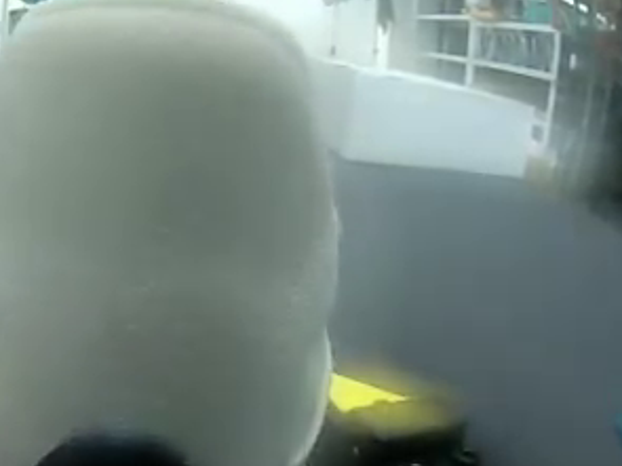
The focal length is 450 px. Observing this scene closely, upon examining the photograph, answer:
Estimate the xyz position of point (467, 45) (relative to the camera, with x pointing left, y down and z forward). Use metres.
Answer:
(-1.797, -1.872, 4.264)

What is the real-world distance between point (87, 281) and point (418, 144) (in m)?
0.500

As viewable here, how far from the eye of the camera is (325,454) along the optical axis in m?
0.089

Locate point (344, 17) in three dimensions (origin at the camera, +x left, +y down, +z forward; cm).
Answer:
(-51.9, -234.3, 461.1)

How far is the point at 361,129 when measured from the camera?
0.487 m

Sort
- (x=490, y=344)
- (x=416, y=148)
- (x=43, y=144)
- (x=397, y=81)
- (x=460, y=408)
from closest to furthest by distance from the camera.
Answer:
(x=43, y=144) < (x=460, y=408) < (x=490, y=344) < (x=397, y=81) < (x=416, y=148)

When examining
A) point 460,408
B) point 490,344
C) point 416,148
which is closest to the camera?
point 460,408

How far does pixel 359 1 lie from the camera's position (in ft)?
15.068

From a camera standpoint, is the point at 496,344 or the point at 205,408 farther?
the point at 496,344

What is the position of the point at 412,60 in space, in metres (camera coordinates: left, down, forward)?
(-1.328, -1.978, 4.997)

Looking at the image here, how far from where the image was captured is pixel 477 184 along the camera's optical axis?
496 millimetres

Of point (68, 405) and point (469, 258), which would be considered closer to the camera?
point (68, 405)

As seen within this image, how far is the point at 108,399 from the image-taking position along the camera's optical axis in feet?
0.185

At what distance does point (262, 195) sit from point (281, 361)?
0.086ft

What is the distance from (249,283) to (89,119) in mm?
32

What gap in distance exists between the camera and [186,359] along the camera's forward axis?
0.060m

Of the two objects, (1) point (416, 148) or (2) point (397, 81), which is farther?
(1) point (416, 148)

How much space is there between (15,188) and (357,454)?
75 mm

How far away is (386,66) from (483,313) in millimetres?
5178

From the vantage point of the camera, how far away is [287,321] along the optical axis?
0.068 meters

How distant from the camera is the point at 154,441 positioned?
5.9 centimetres

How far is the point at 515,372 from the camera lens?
19.0 cm

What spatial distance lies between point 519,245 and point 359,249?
0.157 m
